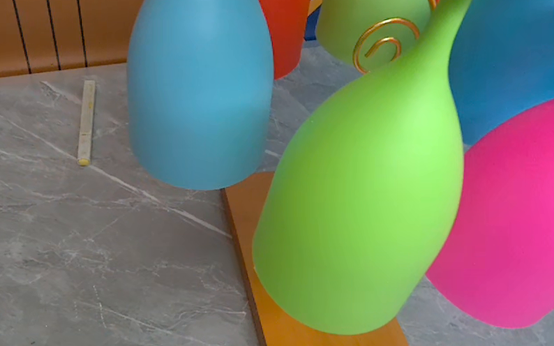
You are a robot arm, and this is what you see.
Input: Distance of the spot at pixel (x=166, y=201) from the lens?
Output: Around 47.8 cm.
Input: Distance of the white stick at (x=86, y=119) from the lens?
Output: Around 52.5 cm.
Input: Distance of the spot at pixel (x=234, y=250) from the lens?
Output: Around 45.4 cm.
